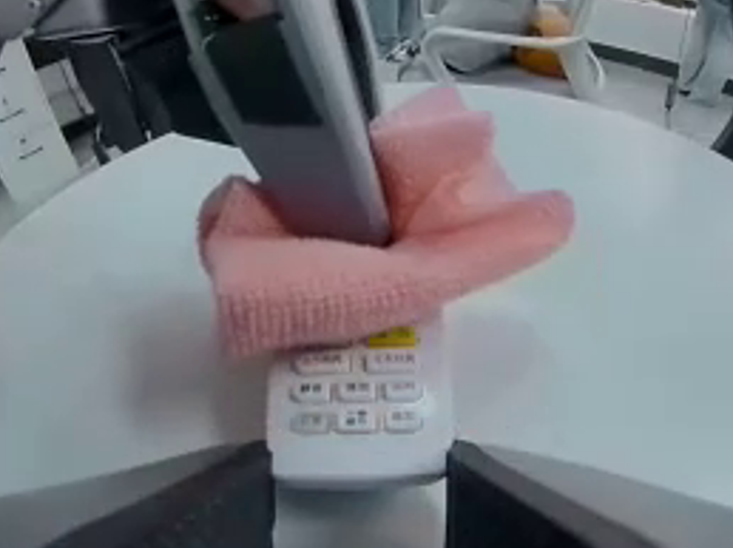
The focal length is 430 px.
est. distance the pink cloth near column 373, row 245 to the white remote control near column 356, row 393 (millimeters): 46
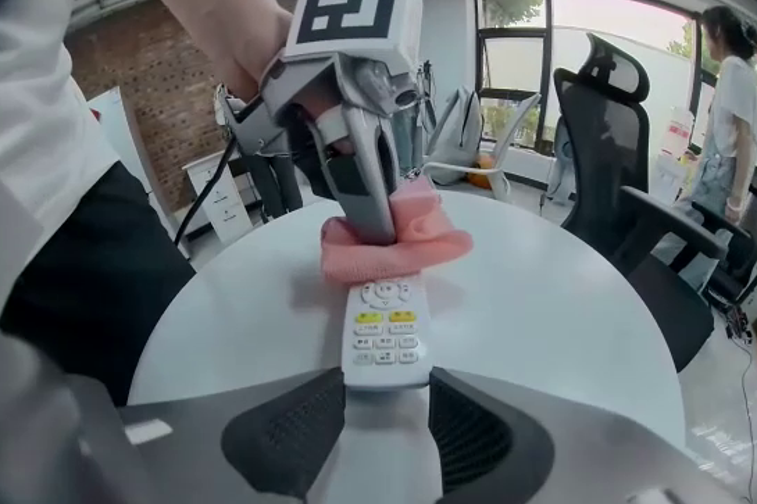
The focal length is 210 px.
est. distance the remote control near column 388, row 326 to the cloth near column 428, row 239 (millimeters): 71
